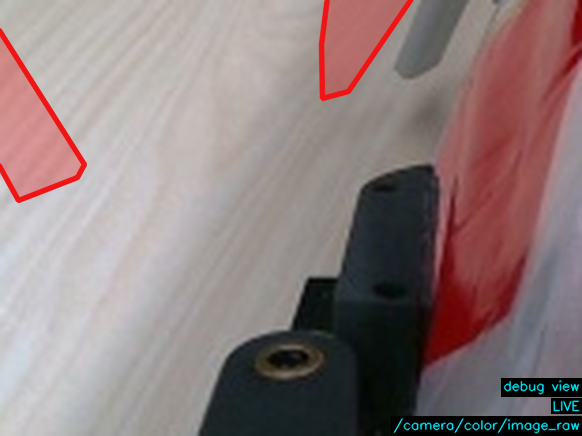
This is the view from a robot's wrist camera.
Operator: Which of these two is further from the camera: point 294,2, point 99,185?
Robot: Point 294,2.
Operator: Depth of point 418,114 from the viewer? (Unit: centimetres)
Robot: 35.1 cm.
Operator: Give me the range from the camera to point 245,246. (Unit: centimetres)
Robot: 30.7 cm.
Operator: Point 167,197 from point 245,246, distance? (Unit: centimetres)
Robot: 3.5 cm.
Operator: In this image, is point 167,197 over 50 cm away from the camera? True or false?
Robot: False.
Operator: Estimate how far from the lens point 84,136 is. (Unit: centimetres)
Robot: 32.6 cm.
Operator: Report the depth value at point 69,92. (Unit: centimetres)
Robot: 33.8 cm.
